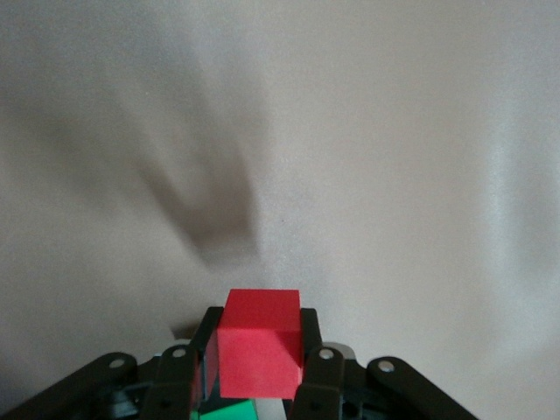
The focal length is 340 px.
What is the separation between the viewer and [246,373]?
0.14 metres

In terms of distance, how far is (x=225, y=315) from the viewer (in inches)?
5.83

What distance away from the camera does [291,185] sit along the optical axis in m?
0.21

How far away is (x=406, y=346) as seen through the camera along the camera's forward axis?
281mm

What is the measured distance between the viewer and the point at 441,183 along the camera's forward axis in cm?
23.2

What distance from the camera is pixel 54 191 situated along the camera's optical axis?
7.12 inches

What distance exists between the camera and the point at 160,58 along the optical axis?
169 millimetres

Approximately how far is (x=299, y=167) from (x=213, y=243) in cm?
7.2

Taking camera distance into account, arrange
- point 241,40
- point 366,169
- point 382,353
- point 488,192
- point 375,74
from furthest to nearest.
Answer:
point 382,353 > point 488,192 > point 366,169 > point 375,74 > point 241,40

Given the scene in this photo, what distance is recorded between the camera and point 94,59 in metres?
0.16

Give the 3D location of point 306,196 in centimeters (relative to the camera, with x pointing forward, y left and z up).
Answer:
(21.5, -1.5, 1.1)

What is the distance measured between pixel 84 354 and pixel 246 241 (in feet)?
0.43

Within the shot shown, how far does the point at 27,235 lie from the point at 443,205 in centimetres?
26.1

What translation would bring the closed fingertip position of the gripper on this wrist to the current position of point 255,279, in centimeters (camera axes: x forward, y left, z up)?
(6.4, 0.8, 1.8)

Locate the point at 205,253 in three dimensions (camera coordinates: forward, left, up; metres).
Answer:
(0.213, 0.049, -0.025)

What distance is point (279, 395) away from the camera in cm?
14.4

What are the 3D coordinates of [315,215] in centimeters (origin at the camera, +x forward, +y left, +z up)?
(22.1, -2.1, -0.1)

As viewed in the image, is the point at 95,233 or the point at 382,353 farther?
the point at 382,353

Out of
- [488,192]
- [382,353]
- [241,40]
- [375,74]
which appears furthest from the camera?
[382,353]

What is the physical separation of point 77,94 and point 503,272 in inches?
12.65

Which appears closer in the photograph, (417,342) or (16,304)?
(16,304)

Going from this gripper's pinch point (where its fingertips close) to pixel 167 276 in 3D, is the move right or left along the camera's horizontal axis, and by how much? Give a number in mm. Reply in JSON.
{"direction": "left", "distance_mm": 62}

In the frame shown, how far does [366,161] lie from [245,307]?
0.12m

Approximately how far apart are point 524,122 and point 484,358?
21.2 cm

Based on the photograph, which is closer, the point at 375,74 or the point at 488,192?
the point at 375,74

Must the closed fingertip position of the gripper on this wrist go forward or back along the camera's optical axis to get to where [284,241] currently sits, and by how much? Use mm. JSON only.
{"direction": "forward", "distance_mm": 58}

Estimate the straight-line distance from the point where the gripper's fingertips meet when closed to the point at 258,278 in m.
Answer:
0.07
